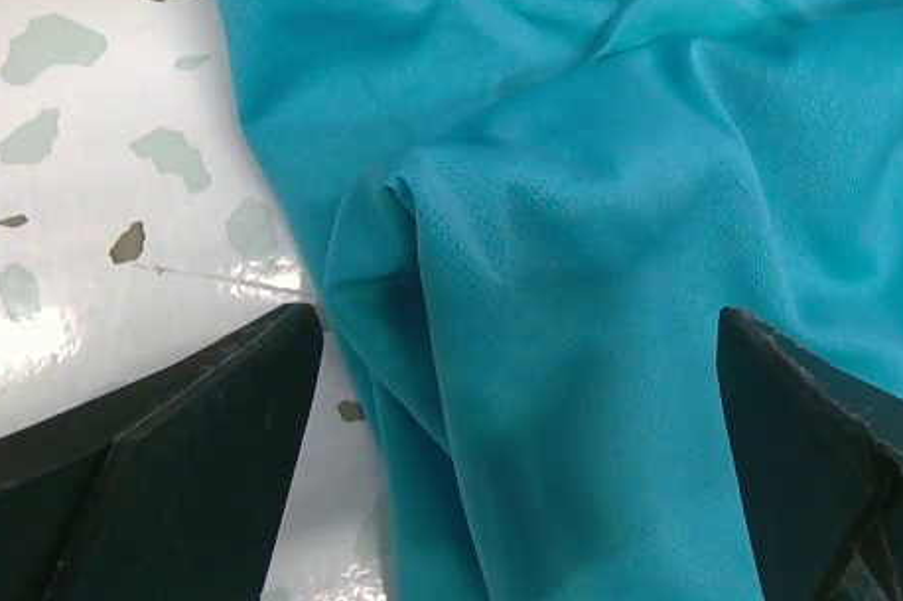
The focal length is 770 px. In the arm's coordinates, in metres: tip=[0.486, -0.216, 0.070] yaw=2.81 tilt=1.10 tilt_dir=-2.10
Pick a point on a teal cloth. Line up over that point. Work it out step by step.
Teal cloth: pixel (543, 148)
Where the gripper would land: (511, 327)
Gap right in the picture: about 0.007 m
Gap up in the picture: about 0.038 m
Picture right, in the arm's axes = (cos(yaw), sin(yaw)) = (cos(2.81), sin(2.81)) = (-0.946, 0.326)
Picture up, in the arm's axes = (-sin(yaw), cos(yaw)) = (-0.326, -0.946)
Move = gap right * picture right + gap up * picture up = 0.007 * (-0.946, 0.326) + 0.038 * (-0.326, -0.946) = (-0.019, -0.034) m
New position = tip + move = (0.486, -0.216) + (-0.019, -0.034) = (0.467, -0.250) m
Distance to move = sqrt((-0.019)^2 + (-0.034)^2) = 0.039 m
Lined up before the move (within 0.02 m)? 0.039 >= 0.02, so no
